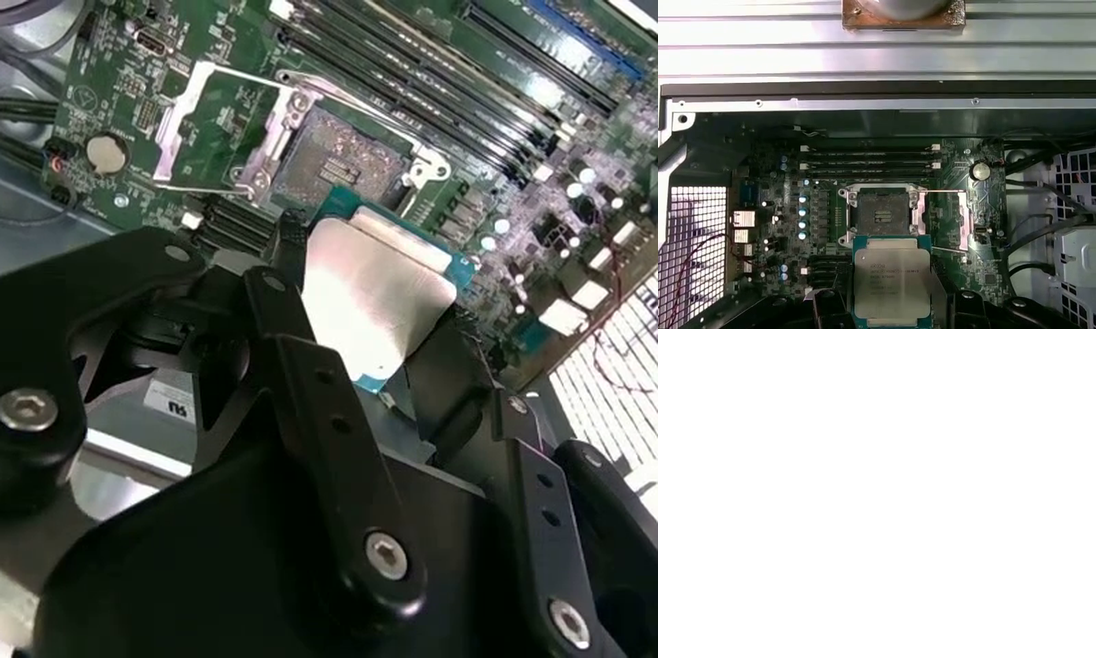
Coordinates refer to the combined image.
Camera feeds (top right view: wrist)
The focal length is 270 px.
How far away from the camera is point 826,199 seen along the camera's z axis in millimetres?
309

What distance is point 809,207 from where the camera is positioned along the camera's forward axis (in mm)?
315

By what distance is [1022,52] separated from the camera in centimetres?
34.1

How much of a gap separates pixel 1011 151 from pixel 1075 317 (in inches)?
7.58

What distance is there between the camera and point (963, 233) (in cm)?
31.0

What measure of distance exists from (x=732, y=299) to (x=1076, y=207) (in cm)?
37.5

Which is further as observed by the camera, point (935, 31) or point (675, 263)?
point (935, 31)

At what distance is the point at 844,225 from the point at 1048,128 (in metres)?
0.239

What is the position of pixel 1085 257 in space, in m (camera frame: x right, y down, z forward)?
(0.178, 0.077, 0.228)

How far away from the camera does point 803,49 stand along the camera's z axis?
34.4 centimetres

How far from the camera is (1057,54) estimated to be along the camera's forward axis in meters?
0.339

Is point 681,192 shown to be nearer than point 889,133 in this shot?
Yes

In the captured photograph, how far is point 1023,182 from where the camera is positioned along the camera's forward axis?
0.328 meters

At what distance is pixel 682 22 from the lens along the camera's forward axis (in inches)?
13.67

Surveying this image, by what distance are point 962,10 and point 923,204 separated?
24.7 centimetres

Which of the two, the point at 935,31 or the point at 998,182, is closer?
the point at 998,182

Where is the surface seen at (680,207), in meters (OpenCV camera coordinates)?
(-0.157, 0.033, 0.215)
